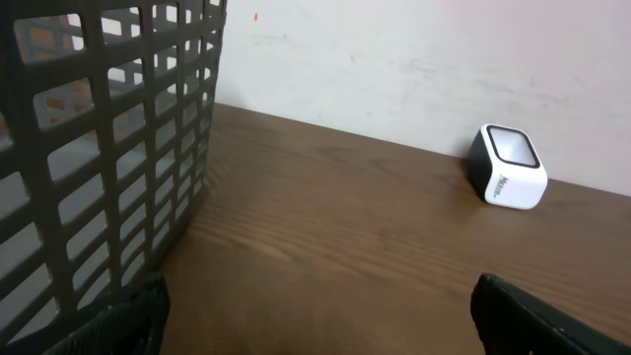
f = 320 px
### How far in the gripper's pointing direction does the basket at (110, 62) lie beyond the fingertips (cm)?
6.7 centimetres

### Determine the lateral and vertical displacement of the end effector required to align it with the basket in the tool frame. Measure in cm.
8.5 centimetres left, then 5.7 centimetres up

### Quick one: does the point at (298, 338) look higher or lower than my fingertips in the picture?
lower

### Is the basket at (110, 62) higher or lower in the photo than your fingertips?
higher

